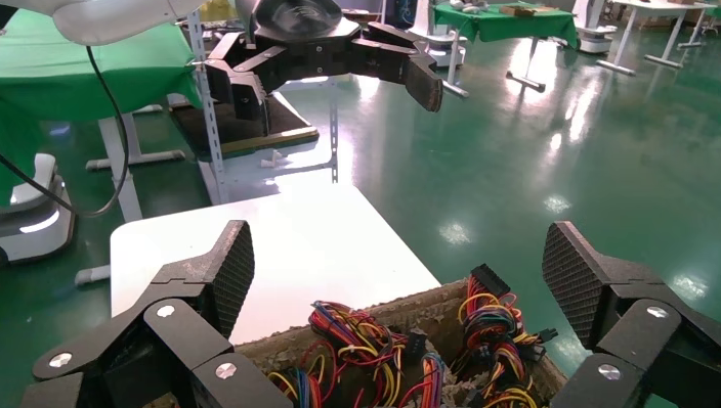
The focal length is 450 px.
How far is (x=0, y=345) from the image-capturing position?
4.648 feet

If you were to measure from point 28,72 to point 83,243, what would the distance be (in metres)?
0.851

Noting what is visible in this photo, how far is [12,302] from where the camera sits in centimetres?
157.0

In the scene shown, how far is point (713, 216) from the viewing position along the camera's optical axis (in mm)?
2107

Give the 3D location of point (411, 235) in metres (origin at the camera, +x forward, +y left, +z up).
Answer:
(1.989, -0.227, -0.142)

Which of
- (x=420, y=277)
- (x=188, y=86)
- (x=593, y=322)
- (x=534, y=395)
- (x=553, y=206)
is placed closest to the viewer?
(x=593, y=322)

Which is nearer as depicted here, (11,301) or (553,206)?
(11,301)

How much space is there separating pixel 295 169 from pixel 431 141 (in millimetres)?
1101

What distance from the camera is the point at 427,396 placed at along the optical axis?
36.0cm

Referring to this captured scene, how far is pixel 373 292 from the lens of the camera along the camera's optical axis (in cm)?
78.3

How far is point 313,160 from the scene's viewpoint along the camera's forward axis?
204.0 cm

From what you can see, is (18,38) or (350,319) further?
(18,38)

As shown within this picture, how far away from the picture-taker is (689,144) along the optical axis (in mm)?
2735

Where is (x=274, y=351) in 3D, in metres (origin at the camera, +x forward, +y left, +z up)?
(0.409, 0.078, -0.135)

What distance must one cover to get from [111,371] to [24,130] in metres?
1.577

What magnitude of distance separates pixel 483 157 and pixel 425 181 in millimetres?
451

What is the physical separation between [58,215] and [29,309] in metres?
0.368

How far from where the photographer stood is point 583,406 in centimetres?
6.9

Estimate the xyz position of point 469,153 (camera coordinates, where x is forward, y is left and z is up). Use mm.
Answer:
(2626, -644, 295)

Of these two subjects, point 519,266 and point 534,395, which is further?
point 519,266

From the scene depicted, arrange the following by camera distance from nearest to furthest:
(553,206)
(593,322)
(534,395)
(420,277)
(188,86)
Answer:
(593,322) → (534,395) → (420,277) → (188,86) → (553,206)

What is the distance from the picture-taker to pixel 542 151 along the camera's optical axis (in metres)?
2.639

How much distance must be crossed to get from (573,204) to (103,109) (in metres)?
2.023
